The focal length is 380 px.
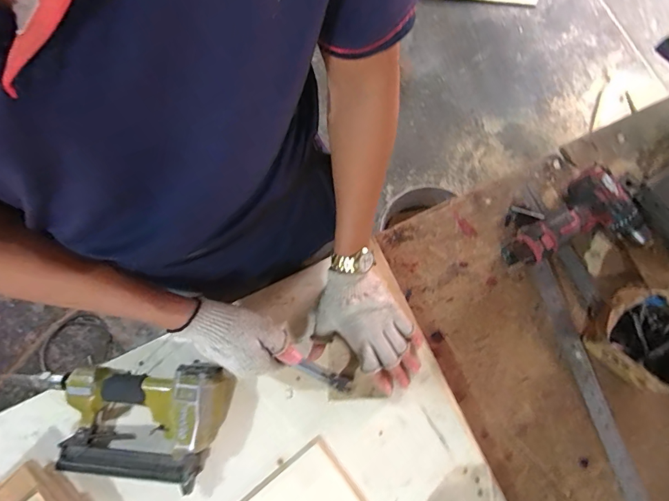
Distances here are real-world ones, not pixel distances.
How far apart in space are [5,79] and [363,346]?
448 millimetres

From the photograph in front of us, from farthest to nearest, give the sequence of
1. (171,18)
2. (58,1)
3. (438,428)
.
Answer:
(438,428) > (171,18) > (58,1)

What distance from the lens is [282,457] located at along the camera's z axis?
555mm

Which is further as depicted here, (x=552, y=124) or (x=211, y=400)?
(x=552, y=124)

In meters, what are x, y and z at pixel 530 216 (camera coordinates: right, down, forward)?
(0.322, -0.056, 0.595)

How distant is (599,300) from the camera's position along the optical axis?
560 mm

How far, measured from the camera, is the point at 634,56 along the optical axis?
4.442ft

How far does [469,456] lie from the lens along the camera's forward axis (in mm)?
522

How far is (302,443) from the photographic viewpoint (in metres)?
0.554

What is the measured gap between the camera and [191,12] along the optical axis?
212 millimetres

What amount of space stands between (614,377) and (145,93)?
2.205ft

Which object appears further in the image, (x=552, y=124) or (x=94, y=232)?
(x=552, y=124)

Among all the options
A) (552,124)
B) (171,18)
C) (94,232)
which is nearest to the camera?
(171,18)

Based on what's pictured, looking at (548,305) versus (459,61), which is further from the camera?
(459,61)

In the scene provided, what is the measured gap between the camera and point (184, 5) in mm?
207

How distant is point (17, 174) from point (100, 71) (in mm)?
108

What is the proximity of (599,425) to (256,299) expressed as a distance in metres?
0.544

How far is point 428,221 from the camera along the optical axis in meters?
0.634

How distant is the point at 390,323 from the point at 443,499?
25.2 cm

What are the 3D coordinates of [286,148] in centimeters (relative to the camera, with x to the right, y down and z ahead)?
(-4.5, -10.0, 38.3)

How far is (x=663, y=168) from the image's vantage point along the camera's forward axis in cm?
56.8

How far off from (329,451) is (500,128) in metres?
1.310

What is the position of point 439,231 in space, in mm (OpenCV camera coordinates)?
(179, -32, 630)
